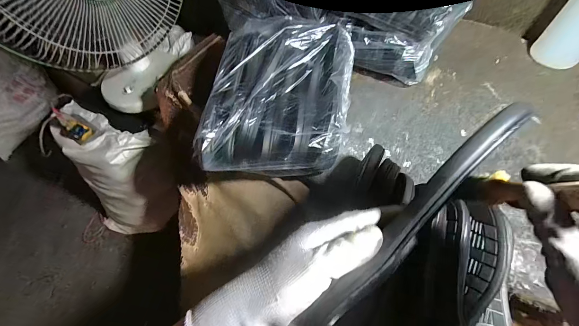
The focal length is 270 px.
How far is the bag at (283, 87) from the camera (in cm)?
46.9
